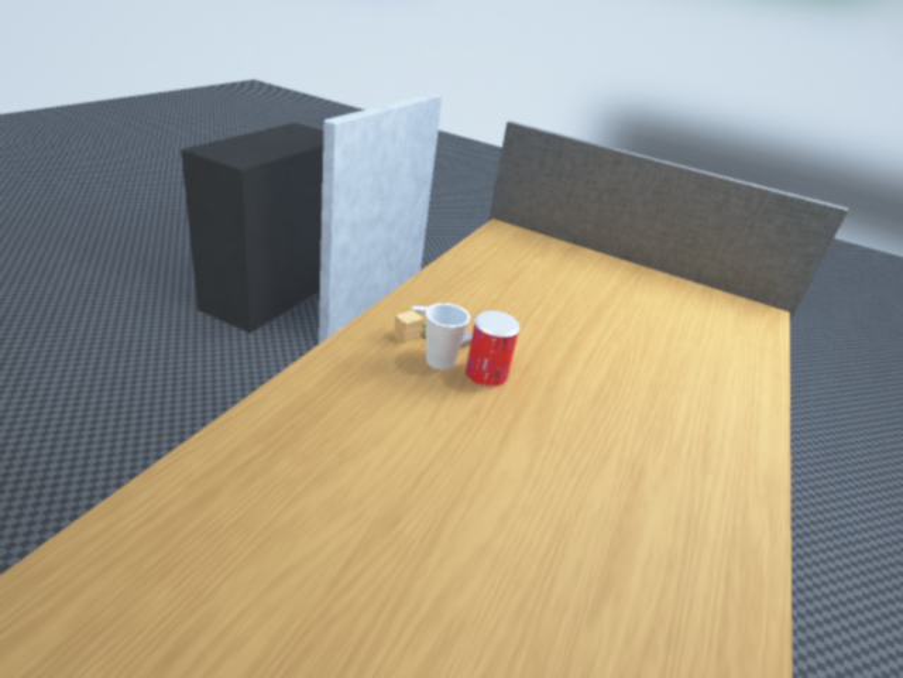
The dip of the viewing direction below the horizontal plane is 33°.
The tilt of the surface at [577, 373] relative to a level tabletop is 0°.
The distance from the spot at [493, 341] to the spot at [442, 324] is 5 inches.
